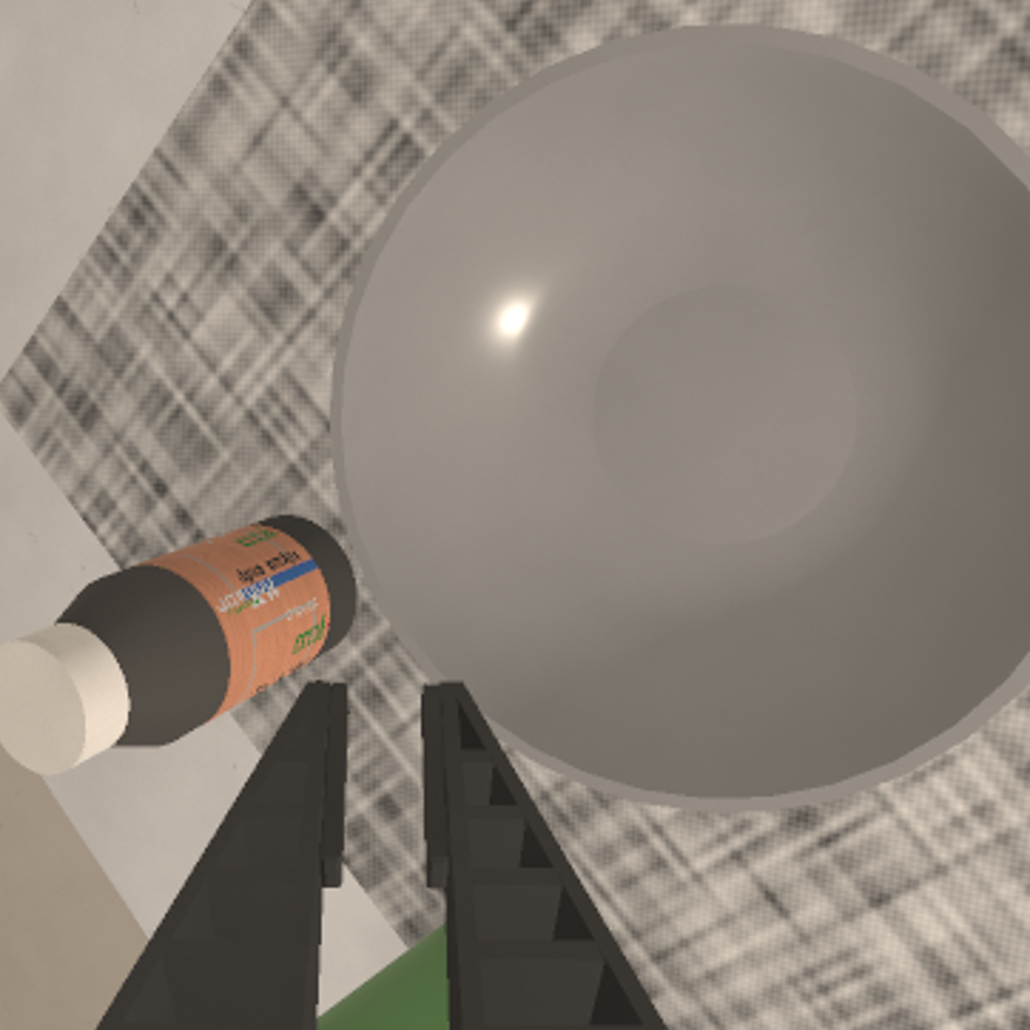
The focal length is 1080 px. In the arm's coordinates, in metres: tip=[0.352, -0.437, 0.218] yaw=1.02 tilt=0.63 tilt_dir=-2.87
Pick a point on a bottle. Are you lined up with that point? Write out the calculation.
Bottle: at (172, 644)
Going straight down, the gripper lands at: (671, 490)
Gap right in the image ≈ -0.091 m
Gap up in the image ≈ -0.033 m
Image right, in the arm's axes = (cos(yaw), sin(yaw)) = (cos(1.02), sin(1.02)) = (0.523, 0.852)
Image up, in the arm's axes = (-sin(yaw), cos(yaw)) = (-0.852, 0.523)
Move = gap right × image right + gap up × image up = -0.091 × (0.523, 0.852) + (-0.033) × (-0.852, 0.523) = (-0.019, -0.095) m
New position = tip + move = (0.352, -0.437) + (-0.019, -0.095) = (0.333, -0.532) m
Distance to move = √((-0.019)² + (-0.095)²) = 0.097 m
Lined up (within 0.02 m)? 0.097 ≥ 0.02, so no
